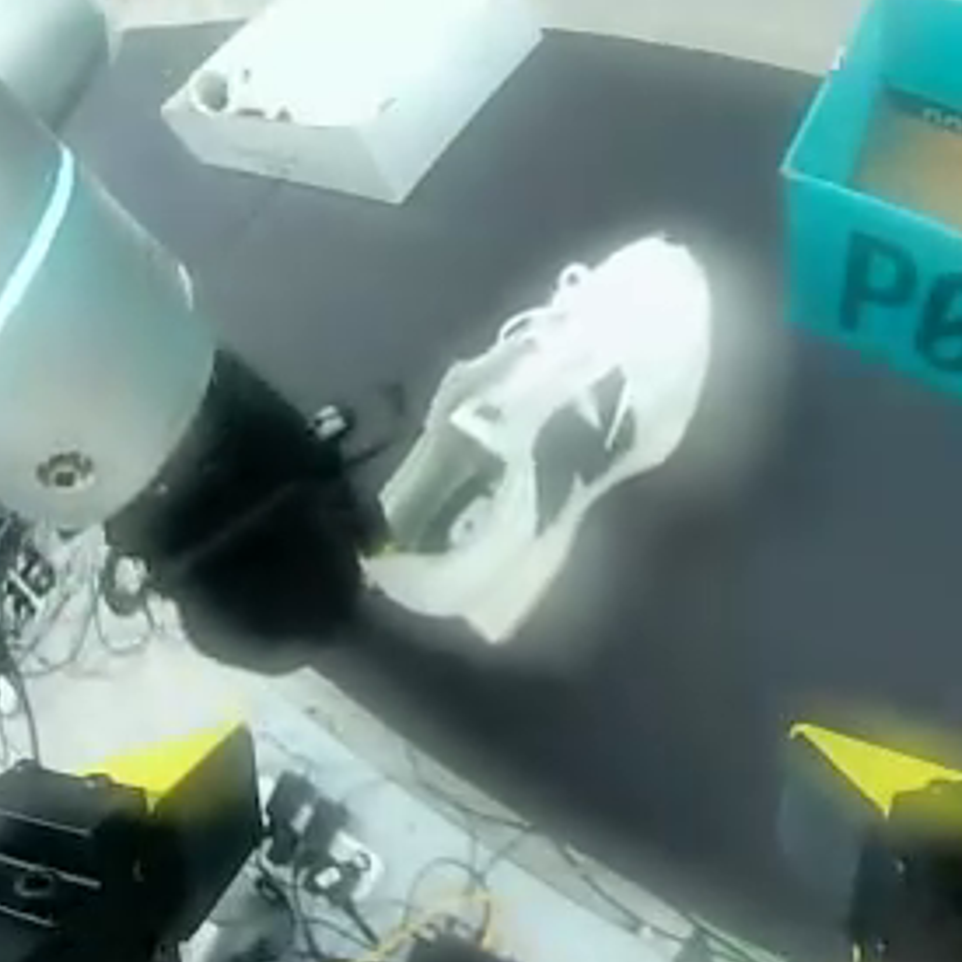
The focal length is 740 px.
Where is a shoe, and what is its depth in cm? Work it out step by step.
Location: (578, 400)
Opposite edges: (467, 362), (608, 488)
Size in the image = sqrt((608 - 467)**2 + (488 - 362)**2) = 189 px
Physical size ~ 10.8 cm
Depth = focal length * physical size / size in the image = 740 * 10.8 / 189 = 42.3 cm
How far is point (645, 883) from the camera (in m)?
0.412
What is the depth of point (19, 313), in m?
0.138
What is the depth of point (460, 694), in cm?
49.2
